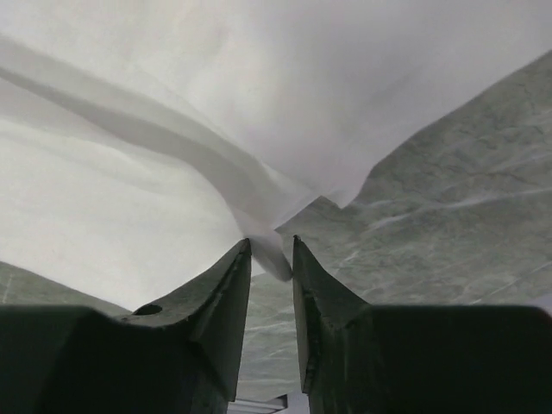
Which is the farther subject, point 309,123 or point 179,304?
point 309,123

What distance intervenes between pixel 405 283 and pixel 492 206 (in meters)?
0.079

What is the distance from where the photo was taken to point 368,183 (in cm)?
15.4

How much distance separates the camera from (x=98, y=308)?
221 millimetres

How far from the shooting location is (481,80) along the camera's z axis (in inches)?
4.69

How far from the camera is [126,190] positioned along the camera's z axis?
0.145 metres

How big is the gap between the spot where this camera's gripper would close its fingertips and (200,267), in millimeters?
55

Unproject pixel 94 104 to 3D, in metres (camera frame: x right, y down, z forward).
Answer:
(-0.065, -0.034, 0.115)

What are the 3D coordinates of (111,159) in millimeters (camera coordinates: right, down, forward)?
(-67, -18, 132)

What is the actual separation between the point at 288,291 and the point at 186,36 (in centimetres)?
16.6

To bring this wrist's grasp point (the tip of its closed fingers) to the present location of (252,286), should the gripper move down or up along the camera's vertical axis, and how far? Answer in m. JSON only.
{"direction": "down", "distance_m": 0.033}

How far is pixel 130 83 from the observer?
111 mm

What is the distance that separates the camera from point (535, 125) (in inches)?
5.34

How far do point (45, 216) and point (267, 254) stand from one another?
0.106m

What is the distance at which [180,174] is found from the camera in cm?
13.9

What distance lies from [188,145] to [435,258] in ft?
0.525

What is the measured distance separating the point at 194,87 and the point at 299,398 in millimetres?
443

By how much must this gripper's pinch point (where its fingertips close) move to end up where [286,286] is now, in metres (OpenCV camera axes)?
(0.008, 0.034, 0.068)

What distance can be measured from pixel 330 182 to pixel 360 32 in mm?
63

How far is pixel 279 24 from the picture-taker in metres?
0.101

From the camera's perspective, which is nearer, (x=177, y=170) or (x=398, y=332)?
(x=398, y=332)

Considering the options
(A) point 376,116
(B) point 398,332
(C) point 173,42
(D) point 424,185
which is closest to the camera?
(B) point 398,332

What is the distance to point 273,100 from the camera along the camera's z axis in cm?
11.9

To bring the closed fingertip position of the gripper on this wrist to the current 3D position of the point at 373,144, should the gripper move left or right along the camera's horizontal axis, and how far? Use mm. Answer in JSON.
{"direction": "right", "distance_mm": 42}

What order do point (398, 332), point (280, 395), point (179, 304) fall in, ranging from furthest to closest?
point (280, 395)
point (179, 304)
point (398, 332)

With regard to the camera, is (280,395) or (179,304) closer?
(179,304)

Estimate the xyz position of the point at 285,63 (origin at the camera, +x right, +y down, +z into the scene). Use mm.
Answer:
(1, -46, 110)
